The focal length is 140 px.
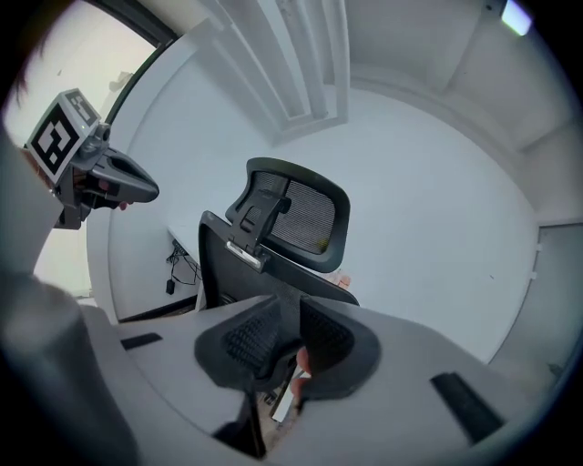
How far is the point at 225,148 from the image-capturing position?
2.487 feet

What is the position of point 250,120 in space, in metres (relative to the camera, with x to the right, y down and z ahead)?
(-0.285, -0.770, 0.783)

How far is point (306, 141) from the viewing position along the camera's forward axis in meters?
0.978

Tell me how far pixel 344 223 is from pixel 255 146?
999 millimetres

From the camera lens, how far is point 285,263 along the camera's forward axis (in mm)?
255

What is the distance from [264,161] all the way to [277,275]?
0.237 metres

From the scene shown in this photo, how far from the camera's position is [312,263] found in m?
0.274

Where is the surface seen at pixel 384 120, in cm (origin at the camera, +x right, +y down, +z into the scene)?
(74.9, -88.5, 79.0)

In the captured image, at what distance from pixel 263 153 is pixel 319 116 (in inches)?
22.52

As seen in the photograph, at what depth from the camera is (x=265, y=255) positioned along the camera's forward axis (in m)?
0.249

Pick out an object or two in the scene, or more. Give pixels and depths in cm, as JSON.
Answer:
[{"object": "chair", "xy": [297, 218], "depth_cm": 28.5}]

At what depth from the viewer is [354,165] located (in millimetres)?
858

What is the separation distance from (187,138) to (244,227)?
0.727 meters

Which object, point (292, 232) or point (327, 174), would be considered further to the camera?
point (327, 174)

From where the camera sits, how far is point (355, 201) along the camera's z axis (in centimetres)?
84.2

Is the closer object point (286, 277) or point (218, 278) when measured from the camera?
point (286, 277)

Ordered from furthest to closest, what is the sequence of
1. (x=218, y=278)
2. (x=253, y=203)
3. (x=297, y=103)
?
(x=297, y=103), (x=218, y=278), (x=253, y=203)

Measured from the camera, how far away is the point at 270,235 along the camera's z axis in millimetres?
293
